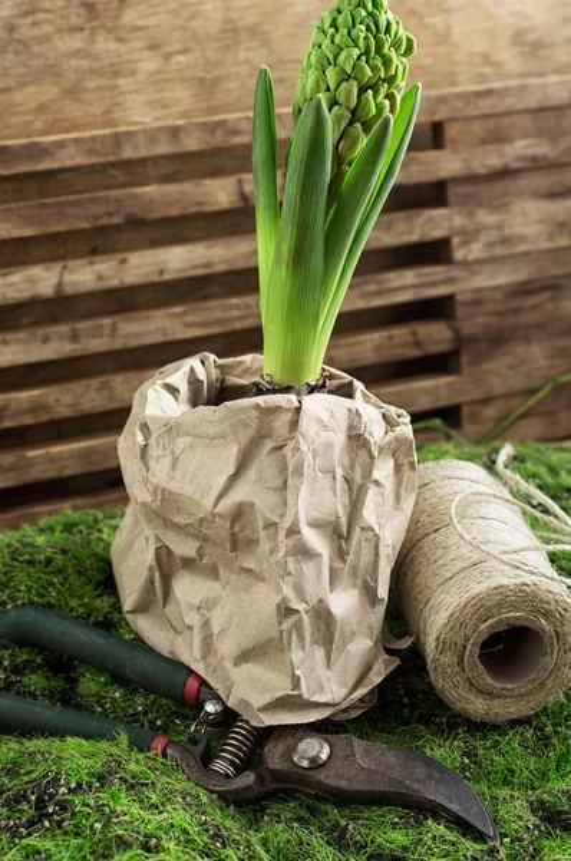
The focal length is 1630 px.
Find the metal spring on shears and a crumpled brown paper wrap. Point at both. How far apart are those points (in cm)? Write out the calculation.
Metal spring on shears: at (237, 749), depth ≈ 63.2 cm
Crumpled brown paper wrap: at (264, 534), depth ≈ 63.9 cm
Gap across the image ≈ 8.3 cm
Depth gap = 63.9 − 63.2 = 0.7 cm
Total distance = √(gap across the image² + depth gap²) = √(8.3² + 0.7²) = 8.3 cm
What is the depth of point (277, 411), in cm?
64.5
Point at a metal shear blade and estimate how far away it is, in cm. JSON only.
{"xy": [346, 775], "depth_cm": 61.0}
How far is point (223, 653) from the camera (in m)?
0.656
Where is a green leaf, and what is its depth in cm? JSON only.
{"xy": [299, 254], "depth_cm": 66.1}
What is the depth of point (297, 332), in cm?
67.9
